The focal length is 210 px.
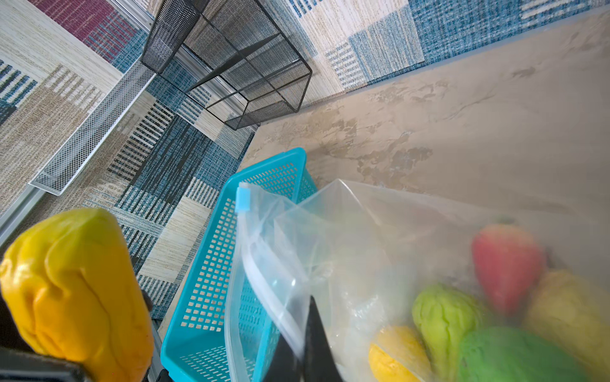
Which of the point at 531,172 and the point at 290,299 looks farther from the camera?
the point at 531,172

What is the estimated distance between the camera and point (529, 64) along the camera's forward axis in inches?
11.89

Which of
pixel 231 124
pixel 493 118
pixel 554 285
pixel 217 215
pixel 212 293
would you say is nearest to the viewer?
pixel 554 285

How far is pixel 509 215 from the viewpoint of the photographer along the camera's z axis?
0.788 ft

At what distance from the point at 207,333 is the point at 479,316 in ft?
1.430

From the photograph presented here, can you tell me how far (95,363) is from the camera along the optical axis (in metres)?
0.110

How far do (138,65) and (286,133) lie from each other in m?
0.454

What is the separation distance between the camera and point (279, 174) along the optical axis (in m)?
0.448

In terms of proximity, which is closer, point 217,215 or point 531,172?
point 531,172

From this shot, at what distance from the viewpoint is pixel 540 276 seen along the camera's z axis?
7.07 inches

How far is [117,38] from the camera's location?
606 mm

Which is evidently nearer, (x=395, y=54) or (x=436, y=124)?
(x=436, y=124)

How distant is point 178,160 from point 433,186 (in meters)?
0.732

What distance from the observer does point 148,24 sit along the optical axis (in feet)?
2.093

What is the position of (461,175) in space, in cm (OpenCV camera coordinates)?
(21.6, -1.5, 29.1)

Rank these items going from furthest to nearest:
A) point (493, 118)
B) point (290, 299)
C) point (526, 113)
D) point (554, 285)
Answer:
1. point (493, 118)
2. point (526, 113)
3. point (554, 285)
4. point (290, 299)

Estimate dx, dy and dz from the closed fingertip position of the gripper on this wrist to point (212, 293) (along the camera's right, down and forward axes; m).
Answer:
(-0.181, 0.150, 0.345)

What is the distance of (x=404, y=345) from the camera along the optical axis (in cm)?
18.5

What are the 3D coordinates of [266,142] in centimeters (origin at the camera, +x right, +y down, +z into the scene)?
(-12.1, -14.5, 73.6)

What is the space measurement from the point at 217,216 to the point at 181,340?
221mm

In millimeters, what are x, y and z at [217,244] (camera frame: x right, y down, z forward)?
(-184, 116, 471)

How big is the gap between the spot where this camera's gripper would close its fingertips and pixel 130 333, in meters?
0.106

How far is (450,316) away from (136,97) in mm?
740

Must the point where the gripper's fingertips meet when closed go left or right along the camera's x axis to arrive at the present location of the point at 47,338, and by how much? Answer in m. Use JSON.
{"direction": "left", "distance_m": 0.121}

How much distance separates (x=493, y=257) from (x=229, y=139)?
2.702 ft

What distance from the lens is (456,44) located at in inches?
15.85

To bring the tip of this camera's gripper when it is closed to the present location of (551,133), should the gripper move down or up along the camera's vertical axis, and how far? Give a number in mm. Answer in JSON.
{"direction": "up", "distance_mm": 109}
